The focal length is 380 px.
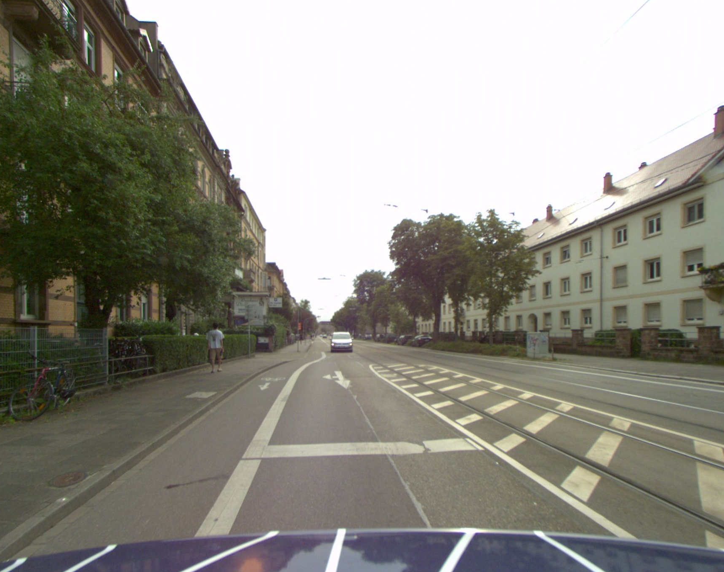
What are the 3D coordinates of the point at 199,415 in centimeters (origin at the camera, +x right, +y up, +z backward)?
(-317, -250, -698)

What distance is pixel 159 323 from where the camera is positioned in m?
19.6

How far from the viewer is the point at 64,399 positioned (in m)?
6.61

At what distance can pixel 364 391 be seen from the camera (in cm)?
1050

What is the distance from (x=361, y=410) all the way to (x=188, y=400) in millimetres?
3987

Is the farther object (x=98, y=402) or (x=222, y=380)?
(x=222, y=380)

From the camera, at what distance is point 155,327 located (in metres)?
18.6

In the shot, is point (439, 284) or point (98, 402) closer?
point (98, 402)

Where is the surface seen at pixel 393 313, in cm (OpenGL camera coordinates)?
(460, -449, -5971)

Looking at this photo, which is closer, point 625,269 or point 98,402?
point 98,402

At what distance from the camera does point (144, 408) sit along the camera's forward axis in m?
7.44

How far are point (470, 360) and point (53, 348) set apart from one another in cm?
1985

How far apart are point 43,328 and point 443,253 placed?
27.1 meters

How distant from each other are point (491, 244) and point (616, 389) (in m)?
17.9

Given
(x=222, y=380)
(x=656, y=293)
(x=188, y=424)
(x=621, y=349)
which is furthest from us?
(x=656, y=293)

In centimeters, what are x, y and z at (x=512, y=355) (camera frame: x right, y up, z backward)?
(933, -447, -2420)

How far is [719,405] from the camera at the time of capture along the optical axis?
8.91 m

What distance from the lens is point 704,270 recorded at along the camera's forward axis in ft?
74.2

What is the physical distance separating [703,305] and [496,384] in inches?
769

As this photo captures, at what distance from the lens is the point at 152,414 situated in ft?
22.4

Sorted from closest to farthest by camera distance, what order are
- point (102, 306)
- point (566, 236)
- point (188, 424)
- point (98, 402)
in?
point (188, 424) < point (98, 402) < point (102, 306) < point (566, 236)

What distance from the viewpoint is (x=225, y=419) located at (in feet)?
23.0

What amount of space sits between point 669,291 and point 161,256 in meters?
29.4
